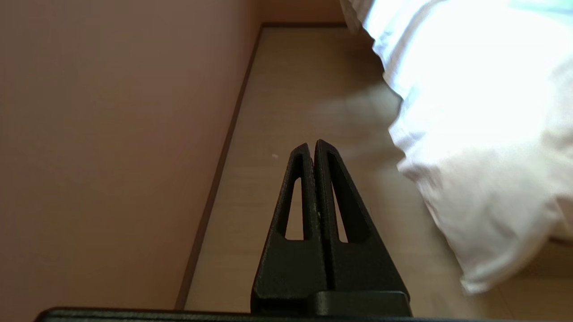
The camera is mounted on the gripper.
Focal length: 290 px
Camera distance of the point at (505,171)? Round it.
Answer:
48 centimetres.
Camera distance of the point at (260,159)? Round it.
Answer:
122 centimetres.
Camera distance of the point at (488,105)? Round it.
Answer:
53 centimetres.
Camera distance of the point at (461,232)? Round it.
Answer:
56 centimetres.
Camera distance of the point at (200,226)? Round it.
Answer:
95 centimetres.
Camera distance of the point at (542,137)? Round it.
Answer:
46 centimetres.
